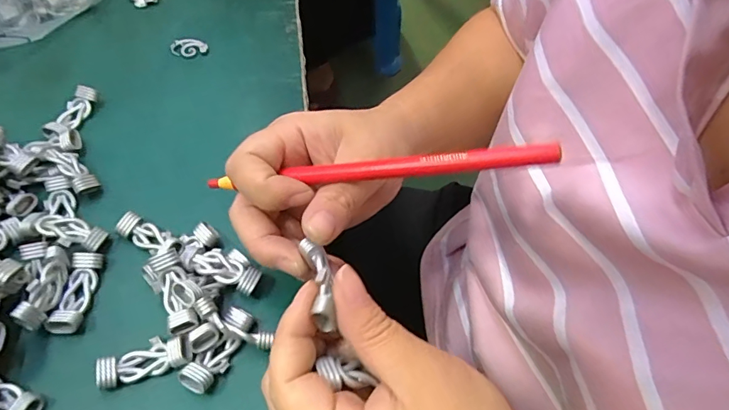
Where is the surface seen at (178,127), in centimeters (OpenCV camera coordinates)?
(-13.4, -5.6, 33.2)

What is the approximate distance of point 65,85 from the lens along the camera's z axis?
344 mm

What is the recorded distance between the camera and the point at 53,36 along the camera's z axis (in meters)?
0.359

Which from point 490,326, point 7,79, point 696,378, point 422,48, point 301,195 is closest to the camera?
point 696,378

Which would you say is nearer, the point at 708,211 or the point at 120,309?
the point at 708,211

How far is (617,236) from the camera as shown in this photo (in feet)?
0.679

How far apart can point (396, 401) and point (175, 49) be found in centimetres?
32.2

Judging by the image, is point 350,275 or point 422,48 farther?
point 422,48

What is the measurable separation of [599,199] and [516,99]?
2.93 inches

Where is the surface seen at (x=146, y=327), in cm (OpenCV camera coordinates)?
(-11.6, 6.5, 24.4)

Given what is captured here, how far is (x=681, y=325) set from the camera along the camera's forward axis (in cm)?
17.8

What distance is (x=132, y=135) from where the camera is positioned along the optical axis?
1.045 feet

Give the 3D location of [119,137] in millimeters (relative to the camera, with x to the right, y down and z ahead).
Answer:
(-167, -46, 315)

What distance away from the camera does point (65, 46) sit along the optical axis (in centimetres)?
36.1

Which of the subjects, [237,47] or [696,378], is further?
[237,47]

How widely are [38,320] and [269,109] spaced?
0.198 m

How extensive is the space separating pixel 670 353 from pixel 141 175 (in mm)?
308

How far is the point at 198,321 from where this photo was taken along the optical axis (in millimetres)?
236

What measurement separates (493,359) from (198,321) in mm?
175

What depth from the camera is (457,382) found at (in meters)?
0.175

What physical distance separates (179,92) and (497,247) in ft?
0.841

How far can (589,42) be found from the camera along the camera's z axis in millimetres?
220

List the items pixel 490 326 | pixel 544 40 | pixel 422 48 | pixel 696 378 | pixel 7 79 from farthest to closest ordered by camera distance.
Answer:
1. pixel 422 48
2. pixel 7 79
3. pixel 490 326
4. pixel 544 40
5. pixel 696 378
